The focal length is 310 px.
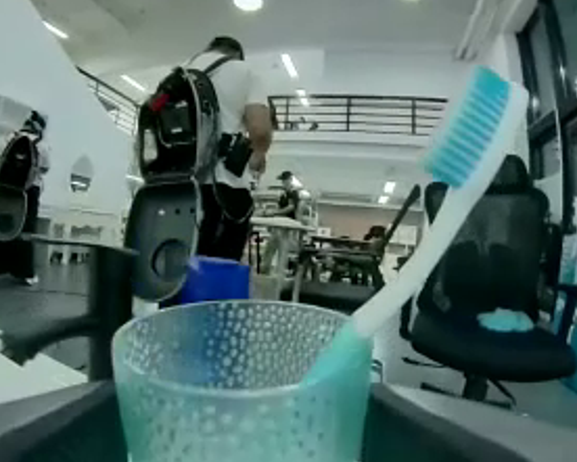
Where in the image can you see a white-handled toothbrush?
(444, 233)

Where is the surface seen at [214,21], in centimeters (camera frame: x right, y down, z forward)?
(-147.1, -442.7, 582.2)

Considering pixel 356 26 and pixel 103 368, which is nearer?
pixel 103 368

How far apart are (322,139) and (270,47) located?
250.8 cm

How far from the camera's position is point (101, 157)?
4.171 meters

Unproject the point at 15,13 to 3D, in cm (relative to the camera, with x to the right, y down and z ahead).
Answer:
(-298.1, -247.6, 234.6)

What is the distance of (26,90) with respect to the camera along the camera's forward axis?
2.702 metres

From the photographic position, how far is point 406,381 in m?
1.453

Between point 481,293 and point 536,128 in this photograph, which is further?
point 536,128

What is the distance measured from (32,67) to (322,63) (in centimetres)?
550.2

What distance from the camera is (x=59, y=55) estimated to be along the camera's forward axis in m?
3.108

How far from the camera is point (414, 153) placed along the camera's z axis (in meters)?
5.426

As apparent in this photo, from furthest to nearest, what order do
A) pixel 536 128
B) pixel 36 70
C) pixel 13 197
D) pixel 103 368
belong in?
pixel 536 128 → pixel 36 70 → pixel 13 197 → pixel 103 368

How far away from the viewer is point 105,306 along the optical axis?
0.742 ft

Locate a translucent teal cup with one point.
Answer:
[237, 452]

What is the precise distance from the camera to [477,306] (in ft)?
3.738

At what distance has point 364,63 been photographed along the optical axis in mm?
5794

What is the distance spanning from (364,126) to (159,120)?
17.674 ft

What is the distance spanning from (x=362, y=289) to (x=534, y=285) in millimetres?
747
